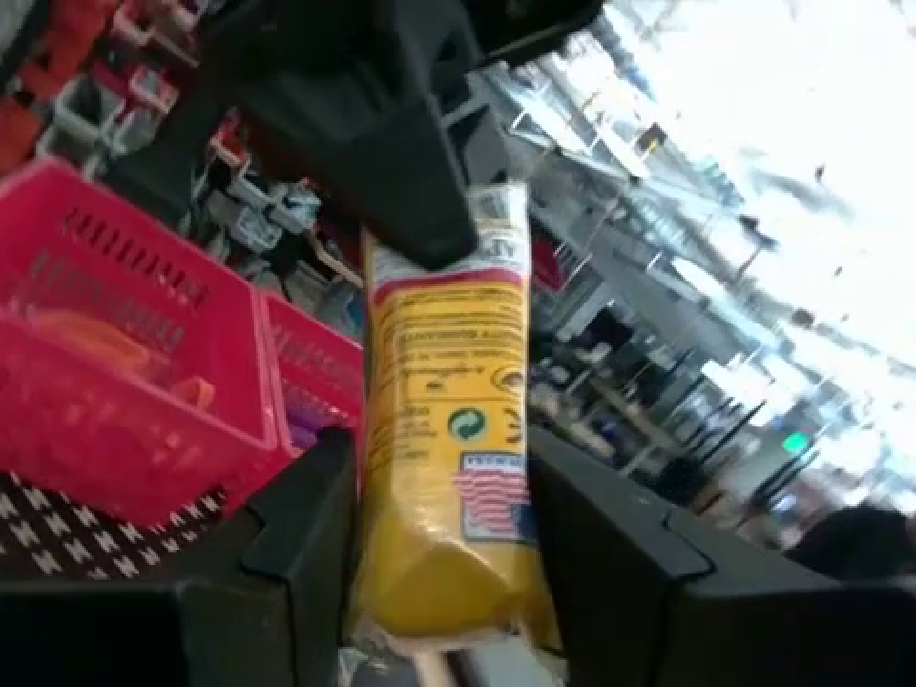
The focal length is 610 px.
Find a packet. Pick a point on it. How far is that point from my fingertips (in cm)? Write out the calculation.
Where the fingertips would meet: pixel (430, 451), depth ~ 10.9 cm
Packet: pixel (451, 588), depth ~ 8.3 cm
Ahead = object depth - fingertip depth = 8.3 - 10.9 = -2.6 cm
Right of the fingertips ~ 0.0 cm
Down from the fingertips ~ 1.4 cm
Total distance = sqrt(ahead**2 + right**2 + down**2) = sqrt((-2.6)**2 + 0.0**2 + 1.4**2) = 3.0 cm
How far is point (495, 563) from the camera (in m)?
0.084
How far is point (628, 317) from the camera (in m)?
4.652
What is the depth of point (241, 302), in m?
0.303
